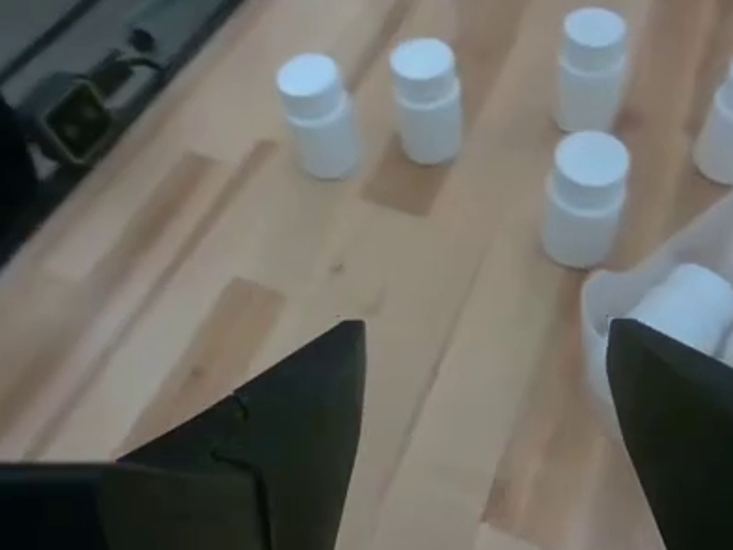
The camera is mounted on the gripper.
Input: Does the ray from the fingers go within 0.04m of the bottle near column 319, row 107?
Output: Nope.
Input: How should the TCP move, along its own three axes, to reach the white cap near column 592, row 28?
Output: Right by 0.08m, up by 0.05m and forward by 0.27m.
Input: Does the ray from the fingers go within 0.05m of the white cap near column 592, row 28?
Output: Nope.
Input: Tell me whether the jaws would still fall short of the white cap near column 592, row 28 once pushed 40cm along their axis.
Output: Nope.
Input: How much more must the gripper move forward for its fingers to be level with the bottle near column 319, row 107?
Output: 0.25m.
